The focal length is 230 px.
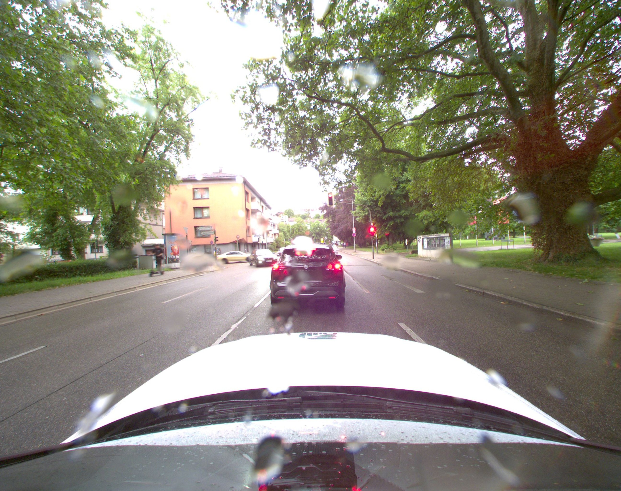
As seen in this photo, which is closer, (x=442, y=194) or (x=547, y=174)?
(x=547, y=174)

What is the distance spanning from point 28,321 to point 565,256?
58.3ft

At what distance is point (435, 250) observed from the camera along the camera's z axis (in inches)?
698

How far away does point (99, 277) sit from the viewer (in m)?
13.9

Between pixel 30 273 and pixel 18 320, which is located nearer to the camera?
pixel 18 320

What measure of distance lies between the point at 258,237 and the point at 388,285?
33.7 meters

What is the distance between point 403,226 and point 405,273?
73.3 feet

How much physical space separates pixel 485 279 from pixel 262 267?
14.2 meters

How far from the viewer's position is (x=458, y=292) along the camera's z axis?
729 cm

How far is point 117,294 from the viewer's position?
365 inches

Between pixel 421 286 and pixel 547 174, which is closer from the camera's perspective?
pixel 421 286

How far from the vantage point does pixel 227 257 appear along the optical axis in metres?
26.4

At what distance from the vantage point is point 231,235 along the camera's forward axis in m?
33.9

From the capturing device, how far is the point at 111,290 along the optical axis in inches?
375

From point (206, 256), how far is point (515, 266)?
113 feet

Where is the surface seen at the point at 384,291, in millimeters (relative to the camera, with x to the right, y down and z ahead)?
(2234, 1519, 7498)

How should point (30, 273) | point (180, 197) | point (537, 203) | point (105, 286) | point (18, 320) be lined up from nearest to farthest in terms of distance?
point (18, 320)
point (537, 203)
point (105, 286)
point (30, 273)
point (180, 197)

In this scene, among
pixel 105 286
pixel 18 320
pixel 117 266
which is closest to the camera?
pixel 18 320

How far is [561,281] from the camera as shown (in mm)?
7010

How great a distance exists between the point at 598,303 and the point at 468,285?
2904 millimetres

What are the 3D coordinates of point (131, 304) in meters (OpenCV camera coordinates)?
(-5.73, 1.87, 7.26)

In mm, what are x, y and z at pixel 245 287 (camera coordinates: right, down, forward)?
(-2719, 1670, 9161)

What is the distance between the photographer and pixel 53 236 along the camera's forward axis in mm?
17709
